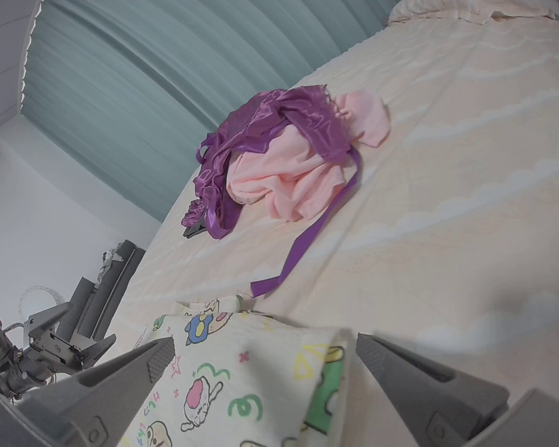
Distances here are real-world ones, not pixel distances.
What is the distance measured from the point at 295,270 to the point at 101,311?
7.567 feet

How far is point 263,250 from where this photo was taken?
0.682ft

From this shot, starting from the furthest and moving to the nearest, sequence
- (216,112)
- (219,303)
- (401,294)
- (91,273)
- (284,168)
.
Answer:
(91,273)
(216,112)
(284,168)
(219,303)
(401,294)

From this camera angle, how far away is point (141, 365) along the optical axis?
0.173 feet

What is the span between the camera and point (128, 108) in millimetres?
1254

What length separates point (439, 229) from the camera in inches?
4.00

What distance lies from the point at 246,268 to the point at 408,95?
0.957ft

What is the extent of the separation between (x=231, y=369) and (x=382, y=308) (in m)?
0.097

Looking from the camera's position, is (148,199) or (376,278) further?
(148,199)

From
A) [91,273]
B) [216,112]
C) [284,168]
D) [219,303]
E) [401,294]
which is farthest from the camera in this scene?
[91,273]

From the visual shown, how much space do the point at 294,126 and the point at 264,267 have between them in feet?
0.529

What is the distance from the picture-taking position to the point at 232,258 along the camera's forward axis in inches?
9.43

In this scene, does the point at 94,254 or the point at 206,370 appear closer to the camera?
the point at 206,370

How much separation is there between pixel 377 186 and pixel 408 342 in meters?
0.113

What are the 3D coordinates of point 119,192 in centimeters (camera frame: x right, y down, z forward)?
(-194.6, -42.9, 191.4)

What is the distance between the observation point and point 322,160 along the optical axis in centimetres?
20.3

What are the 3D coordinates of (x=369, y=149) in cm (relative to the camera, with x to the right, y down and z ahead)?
(9.3, -7.7, 18.8)

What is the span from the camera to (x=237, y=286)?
0.198m

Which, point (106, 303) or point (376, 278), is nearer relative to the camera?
point (376, 278)

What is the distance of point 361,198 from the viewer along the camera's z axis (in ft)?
0.498

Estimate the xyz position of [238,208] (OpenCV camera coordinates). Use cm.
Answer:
(-6.8, -2.5, 31.6)

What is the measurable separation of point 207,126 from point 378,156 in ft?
5.239

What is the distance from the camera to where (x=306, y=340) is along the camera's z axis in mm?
93
